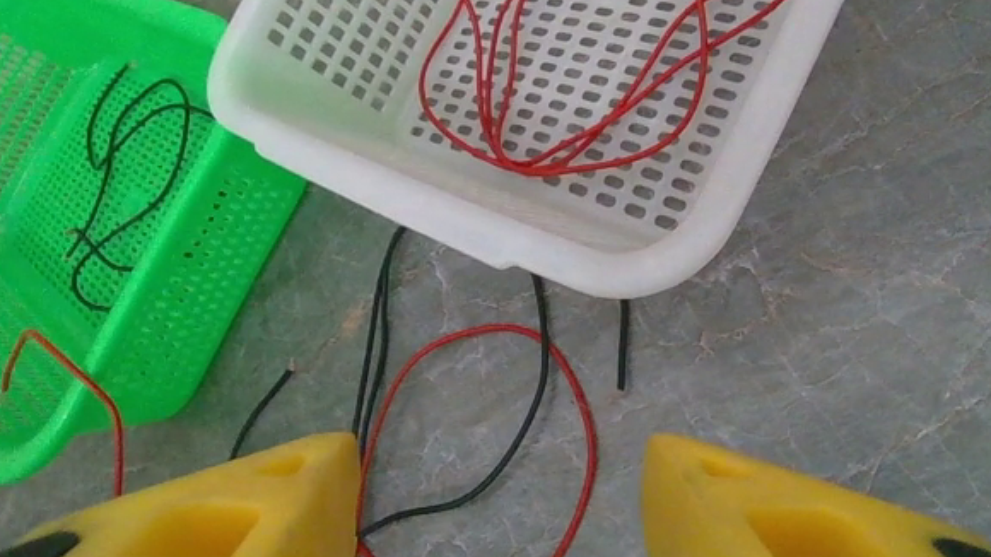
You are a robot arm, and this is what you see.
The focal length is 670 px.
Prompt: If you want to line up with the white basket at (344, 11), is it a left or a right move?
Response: Left, that's it.

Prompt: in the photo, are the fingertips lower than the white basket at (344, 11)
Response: Yes.

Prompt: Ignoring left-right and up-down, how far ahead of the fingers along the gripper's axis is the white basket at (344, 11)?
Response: About 11.9 inches.

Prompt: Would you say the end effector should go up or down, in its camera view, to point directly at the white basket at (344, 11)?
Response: Shift up.

